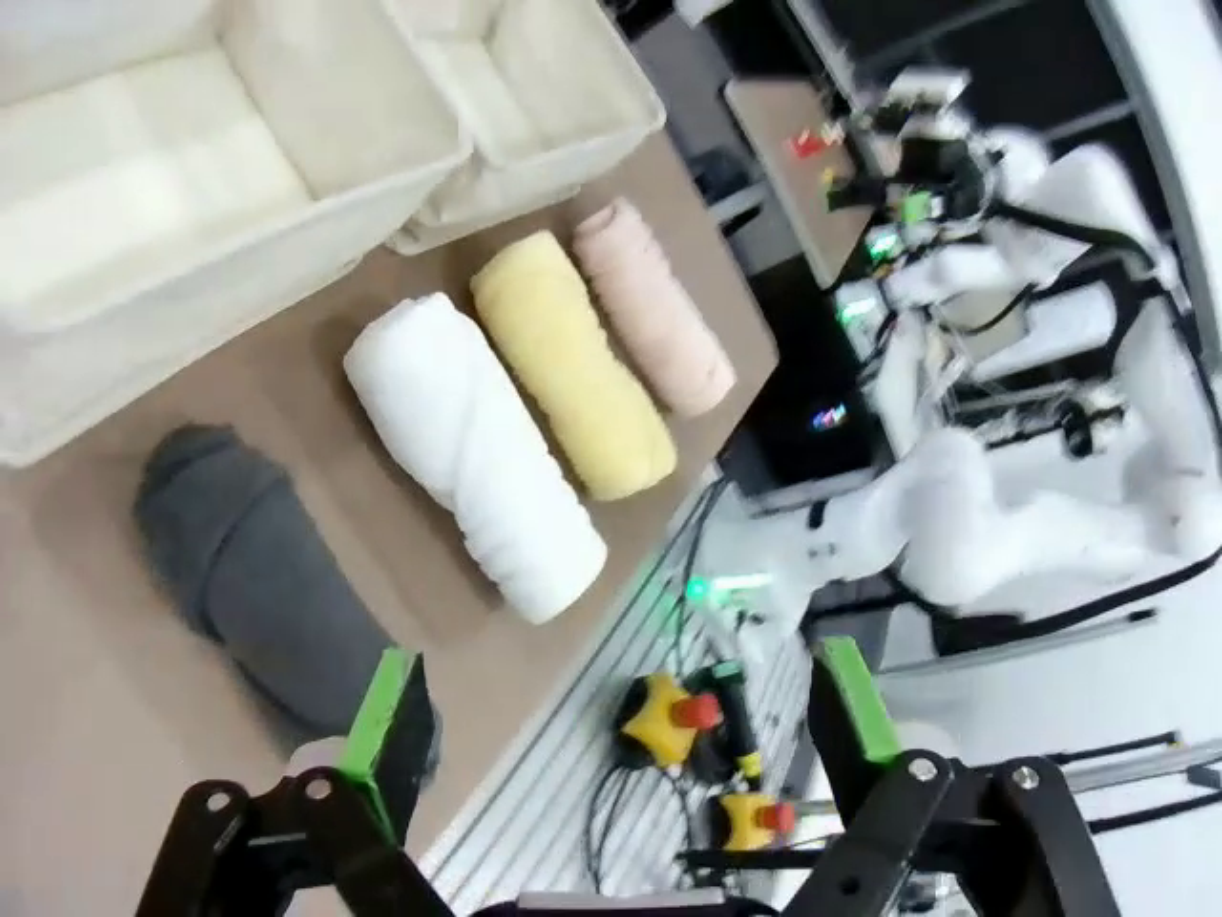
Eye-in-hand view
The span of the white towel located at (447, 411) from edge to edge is 0.08 meters.
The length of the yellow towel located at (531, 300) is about 0.21 meters.
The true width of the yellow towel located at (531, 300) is 0.07 meters.
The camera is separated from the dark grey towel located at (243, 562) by 0.27 meters.
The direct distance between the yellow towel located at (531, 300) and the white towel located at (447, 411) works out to 0.13 meters.
